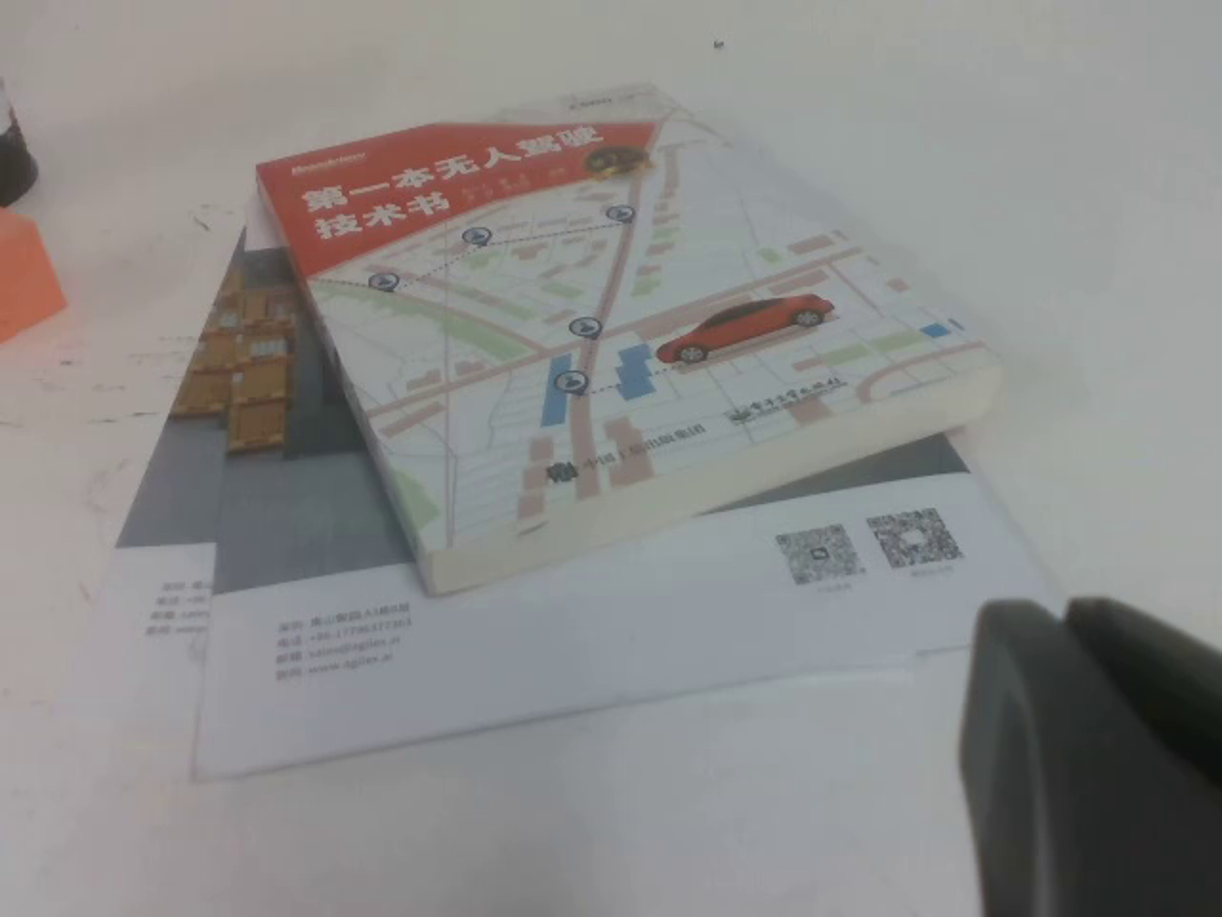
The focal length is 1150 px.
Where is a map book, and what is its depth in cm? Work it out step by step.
Position in the image: (611, 325)
Edge pixels: (345, 385), (837, 221)
Span in the image = √((837 − 345)² + (385 − 221)²) = 519 px
True span ≈ 18.0 cm
Distance = focal length × true span ÷ span in the image = 1150 × 18.0 ÷ 519 = 39.9 cm
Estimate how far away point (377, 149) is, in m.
0.469
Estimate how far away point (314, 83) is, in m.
0.578
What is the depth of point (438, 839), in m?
0.250
